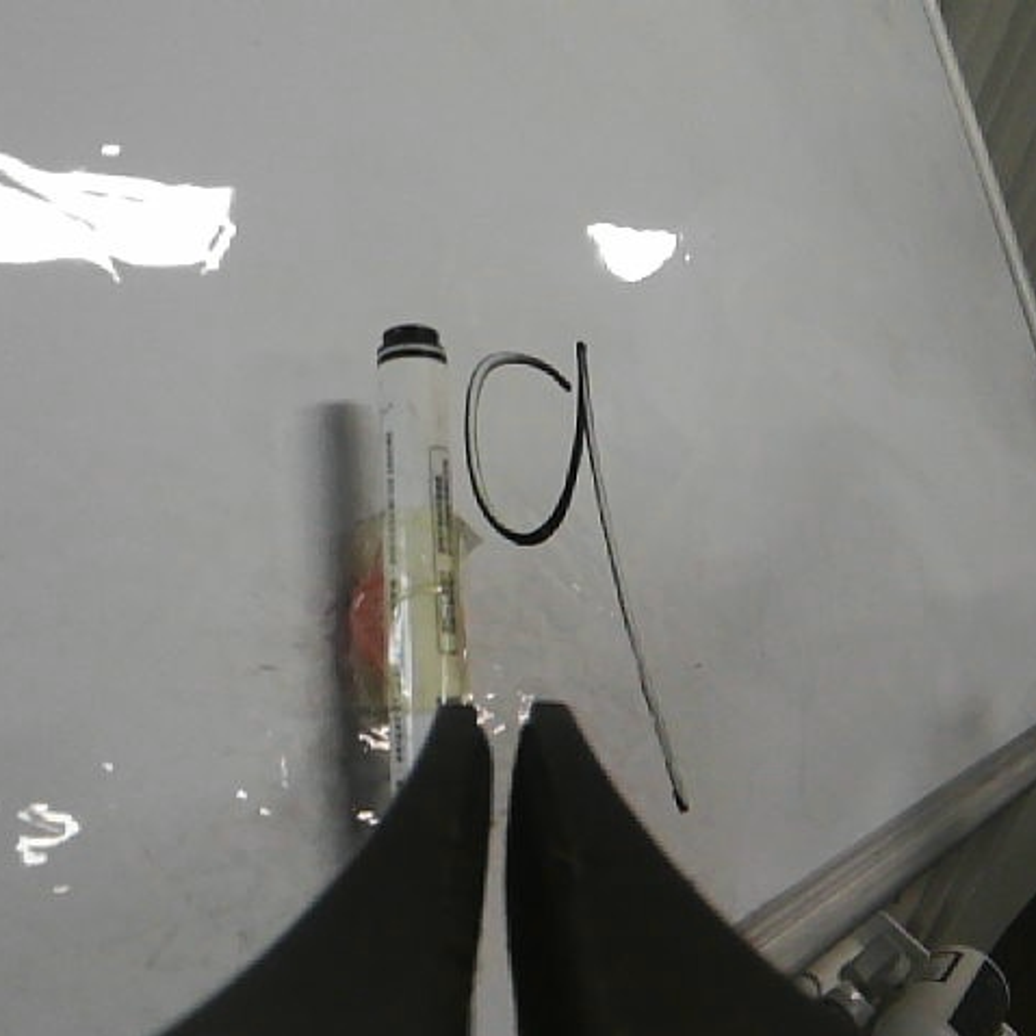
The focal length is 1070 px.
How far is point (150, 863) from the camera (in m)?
0.19
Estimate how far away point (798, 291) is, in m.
0.43
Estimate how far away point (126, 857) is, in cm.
18.5
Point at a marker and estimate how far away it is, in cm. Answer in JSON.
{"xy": [428, 677], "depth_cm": 22.2}
